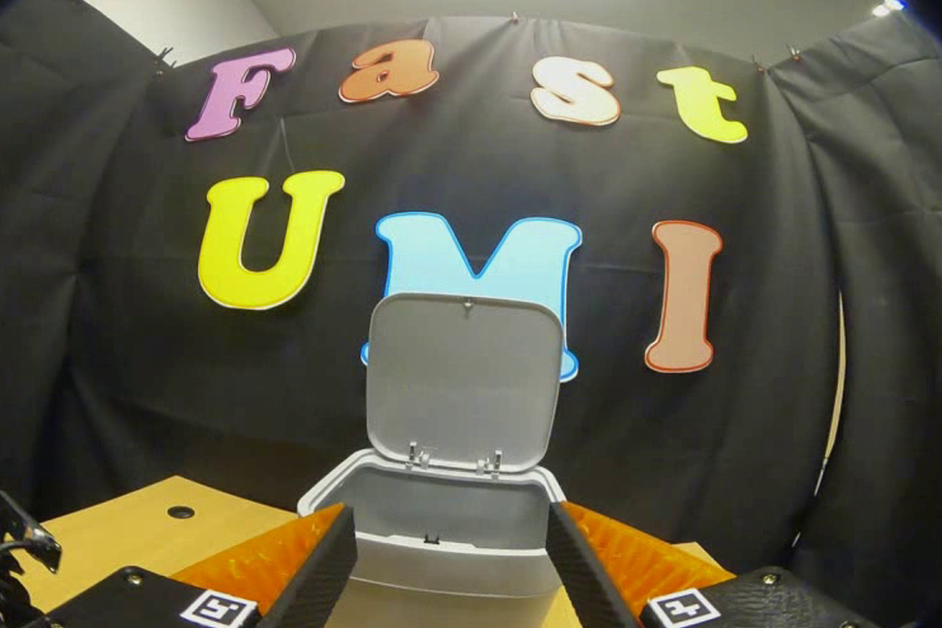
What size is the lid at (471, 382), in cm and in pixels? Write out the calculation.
True size ≈ 19.4 cm
Edges: (367, 375), (557, 389)
Size in pixels = √((557 - 367)² + (389 - 375)²) = 191 px
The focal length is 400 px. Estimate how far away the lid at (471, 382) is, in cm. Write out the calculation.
Depth = focal length · true size / size in pixels = 400 · 19.4 / 191 = 40.6 cm
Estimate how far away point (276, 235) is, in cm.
66.2
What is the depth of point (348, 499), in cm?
37.7
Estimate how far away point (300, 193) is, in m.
0.656
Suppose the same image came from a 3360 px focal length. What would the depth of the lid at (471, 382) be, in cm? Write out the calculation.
Depth = focal length · true size / size in pixels = 3360 · 19.4 / 191 = 341.3 cm
